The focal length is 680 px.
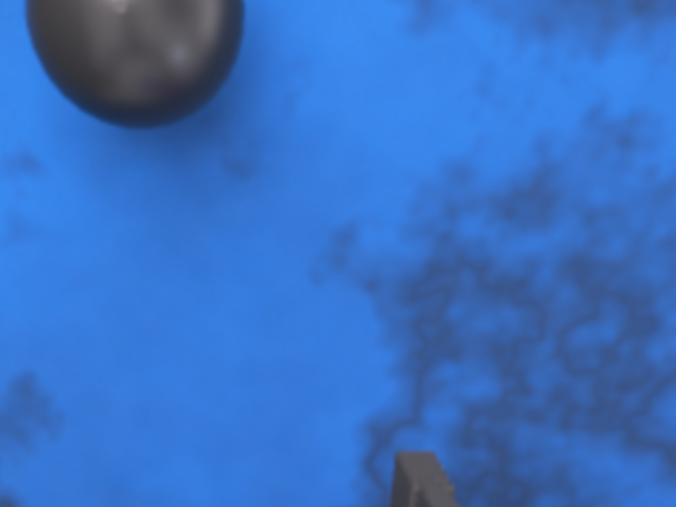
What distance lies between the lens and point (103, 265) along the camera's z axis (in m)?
0.18

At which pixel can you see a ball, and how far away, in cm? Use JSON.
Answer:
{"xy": [134, 9], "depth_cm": 12.6}

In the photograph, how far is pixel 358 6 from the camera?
0.584 ft

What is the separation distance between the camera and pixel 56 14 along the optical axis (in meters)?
0.13

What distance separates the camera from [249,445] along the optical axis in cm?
20.3

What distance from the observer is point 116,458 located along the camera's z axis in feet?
0.65

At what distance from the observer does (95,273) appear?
7.19 inches

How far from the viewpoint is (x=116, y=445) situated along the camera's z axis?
0.644 ft

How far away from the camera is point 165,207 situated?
0.596 feet
